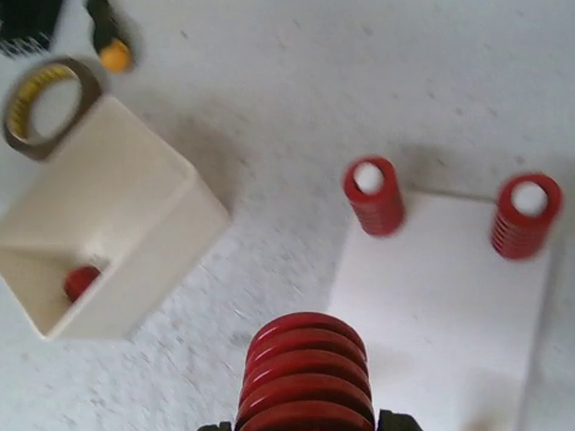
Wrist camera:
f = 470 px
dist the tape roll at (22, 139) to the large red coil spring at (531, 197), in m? Close to 0.435 m.
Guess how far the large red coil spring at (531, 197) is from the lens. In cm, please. The depth is 22.6 cm.
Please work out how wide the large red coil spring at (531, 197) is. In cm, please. Around 2.7 cm across.
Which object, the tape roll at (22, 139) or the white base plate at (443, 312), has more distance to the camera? Farther: the tape roll
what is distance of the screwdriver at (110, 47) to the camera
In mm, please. Approximately 410 mm.
